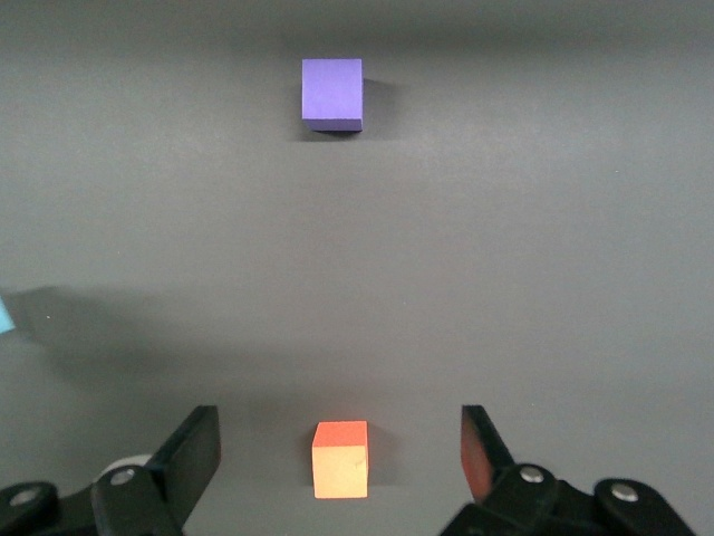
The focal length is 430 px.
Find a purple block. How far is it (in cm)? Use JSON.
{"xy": [330, 80], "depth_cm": 44.4}
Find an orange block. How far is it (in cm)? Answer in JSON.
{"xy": [340, 452], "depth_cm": 48.5}
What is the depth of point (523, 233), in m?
0.508
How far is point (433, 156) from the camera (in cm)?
50.2
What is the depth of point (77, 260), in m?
0.530
